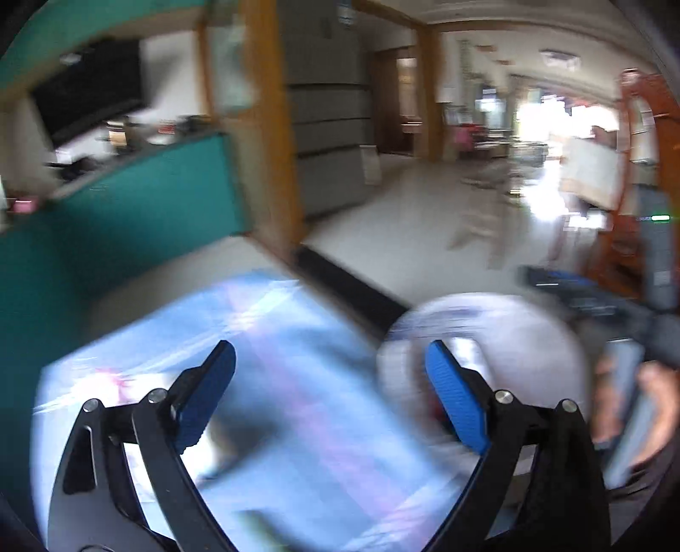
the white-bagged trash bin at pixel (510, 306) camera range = 32.4 cm
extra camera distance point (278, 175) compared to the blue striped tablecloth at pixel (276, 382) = 88.7 cm
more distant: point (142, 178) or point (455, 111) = point (455, 111)
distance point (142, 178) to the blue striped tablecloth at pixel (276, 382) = 153.6 cm
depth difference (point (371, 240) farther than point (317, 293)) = 38.9 cm
